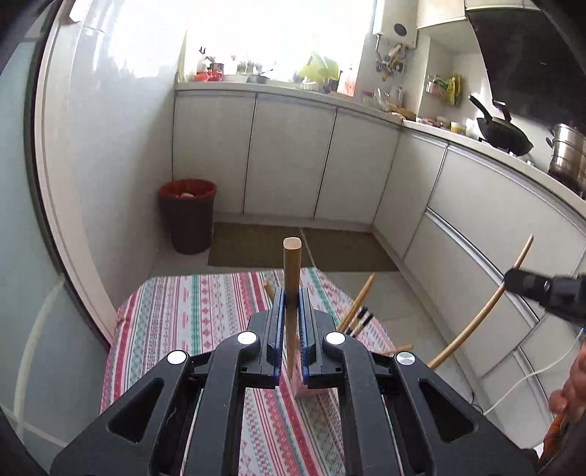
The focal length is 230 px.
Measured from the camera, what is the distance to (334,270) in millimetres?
1067

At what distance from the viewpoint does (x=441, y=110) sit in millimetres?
1163

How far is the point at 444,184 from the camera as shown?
78.1 centimetres

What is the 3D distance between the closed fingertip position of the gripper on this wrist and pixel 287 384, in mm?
306

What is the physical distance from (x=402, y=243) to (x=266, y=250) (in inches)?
27.52

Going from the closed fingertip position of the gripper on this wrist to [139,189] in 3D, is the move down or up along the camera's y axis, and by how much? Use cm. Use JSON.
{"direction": "up", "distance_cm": 21.4}

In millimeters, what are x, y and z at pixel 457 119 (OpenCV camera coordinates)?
(1134, -829, 1076)

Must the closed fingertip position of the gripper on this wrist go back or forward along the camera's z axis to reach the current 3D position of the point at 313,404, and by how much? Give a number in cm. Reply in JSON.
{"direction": "forward", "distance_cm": 18.1}

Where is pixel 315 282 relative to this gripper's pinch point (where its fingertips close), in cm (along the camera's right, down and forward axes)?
(5.8, 7.7, 45.2)

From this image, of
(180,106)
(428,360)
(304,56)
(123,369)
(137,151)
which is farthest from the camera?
(304,56)

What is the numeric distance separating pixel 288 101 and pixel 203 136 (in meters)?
0.436

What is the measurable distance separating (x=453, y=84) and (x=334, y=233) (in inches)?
54.19

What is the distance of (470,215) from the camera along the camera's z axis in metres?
0.648

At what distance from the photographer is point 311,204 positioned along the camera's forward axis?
124.5 centimetres

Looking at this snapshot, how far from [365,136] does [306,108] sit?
0.345 m

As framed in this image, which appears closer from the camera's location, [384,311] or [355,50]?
[384,311]

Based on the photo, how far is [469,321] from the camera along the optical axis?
60.6 cm

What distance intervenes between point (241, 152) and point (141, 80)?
0.611 metres

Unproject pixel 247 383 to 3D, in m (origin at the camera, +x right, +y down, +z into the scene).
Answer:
(-0.016, 0.049, 0.065)

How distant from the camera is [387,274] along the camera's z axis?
1.103 m

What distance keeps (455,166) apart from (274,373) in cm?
98.8

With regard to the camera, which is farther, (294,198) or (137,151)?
(294,198)

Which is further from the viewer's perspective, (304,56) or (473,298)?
(304,56)

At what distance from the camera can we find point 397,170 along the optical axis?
111.0 centimetres

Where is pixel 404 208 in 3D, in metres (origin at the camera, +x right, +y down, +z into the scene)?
(0.577, -0.161, 1.065)

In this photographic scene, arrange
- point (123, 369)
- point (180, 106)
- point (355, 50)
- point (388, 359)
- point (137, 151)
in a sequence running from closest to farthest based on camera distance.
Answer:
point (388, 359) → point (123, 369) → point (137, 151) → point (180, 106) → point (355, 50)

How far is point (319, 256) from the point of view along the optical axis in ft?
3.752
